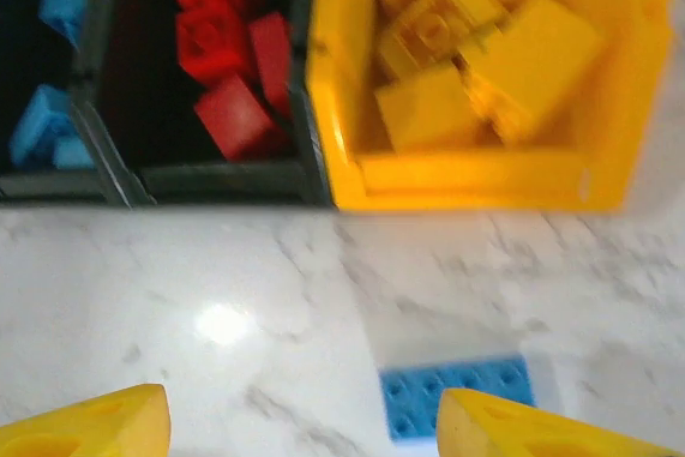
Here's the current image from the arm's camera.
**Is the flat blue lego near (421, 398) positioned to the left or right of the gripper in this frame?**
right

**Distance from the jaw tips to the flat blue lego near (421, 398) along the approach axis? [inches] Roughly is fine. Number only.**
4

